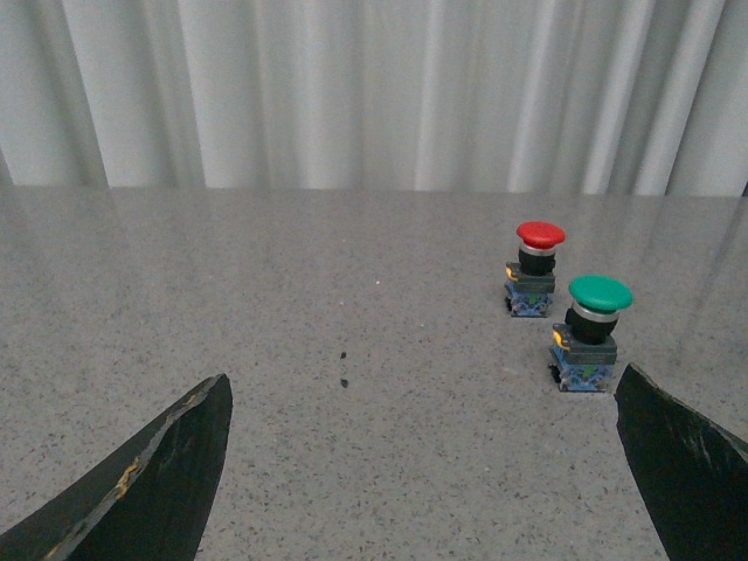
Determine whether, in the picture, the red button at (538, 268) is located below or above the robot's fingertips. In the picture, the red button at (538, 268) is above the robot's fingertips.
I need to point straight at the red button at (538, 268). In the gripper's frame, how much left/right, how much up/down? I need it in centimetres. It's 12.6cm to the right and 10.7cm down.
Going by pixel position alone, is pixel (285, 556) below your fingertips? Yes.
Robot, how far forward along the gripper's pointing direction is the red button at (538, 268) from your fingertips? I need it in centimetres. Approximately 25.9cm.
